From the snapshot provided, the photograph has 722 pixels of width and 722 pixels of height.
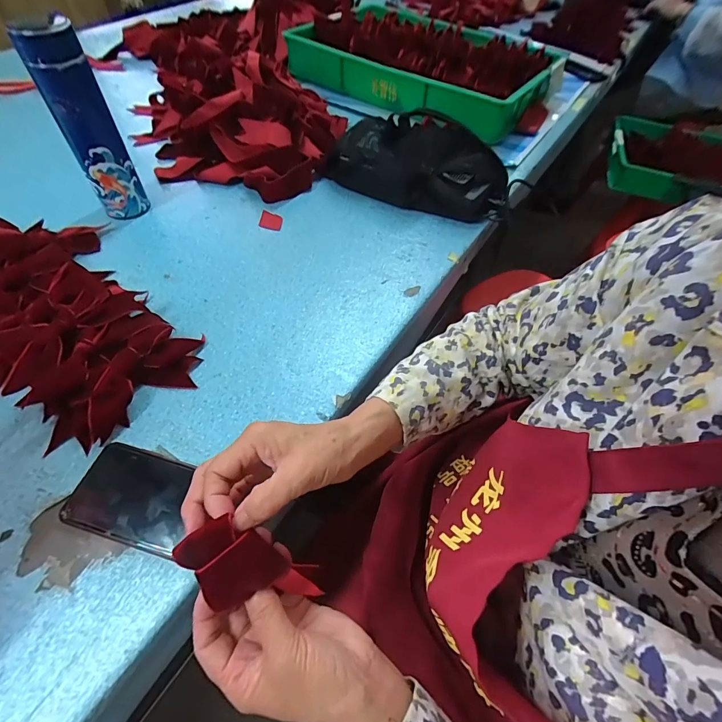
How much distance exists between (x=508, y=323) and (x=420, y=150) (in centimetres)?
36.8

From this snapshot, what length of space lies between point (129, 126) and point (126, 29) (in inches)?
19.83

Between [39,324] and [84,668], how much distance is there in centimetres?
32.9

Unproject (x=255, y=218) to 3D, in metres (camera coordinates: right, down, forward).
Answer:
(-0.166, -0.223, 0.597)

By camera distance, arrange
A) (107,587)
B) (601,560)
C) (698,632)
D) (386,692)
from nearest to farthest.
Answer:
(698,632) → (601,560) → (386,692) → (107,587)

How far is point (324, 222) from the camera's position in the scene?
1.980 ft

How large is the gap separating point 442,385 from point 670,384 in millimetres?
173

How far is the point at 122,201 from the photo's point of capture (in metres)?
0.554

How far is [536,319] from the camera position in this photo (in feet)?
1.050

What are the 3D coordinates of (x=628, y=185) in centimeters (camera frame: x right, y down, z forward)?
(76.2, -50.0, 108.7)

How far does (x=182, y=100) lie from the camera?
691 mm

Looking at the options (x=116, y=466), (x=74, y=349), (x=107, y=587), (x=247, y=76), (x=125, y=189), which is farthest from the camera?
(x=247, y=76)

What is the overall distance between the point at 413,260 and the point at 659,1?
1361mm

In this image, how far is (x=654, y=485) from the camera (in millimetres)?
183

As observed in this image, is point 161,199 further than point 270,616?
Yes

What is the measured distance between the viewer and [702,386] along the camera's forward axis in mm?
174

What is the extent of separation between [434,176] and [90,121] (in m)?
0.462

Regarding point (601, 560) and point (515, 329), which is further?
point (515, 329)

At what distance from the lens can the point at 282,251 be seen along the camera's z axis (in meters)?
0.556

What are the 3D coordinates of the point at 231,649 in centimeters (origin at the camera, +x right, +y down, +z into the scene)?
(-8.6, 19.2, 25.4)

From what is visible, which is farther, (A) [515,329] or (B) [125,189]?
(B) [125,189]

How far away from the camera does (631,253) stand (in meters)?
0.247

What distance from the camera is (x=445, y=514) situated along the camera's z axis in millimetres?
336
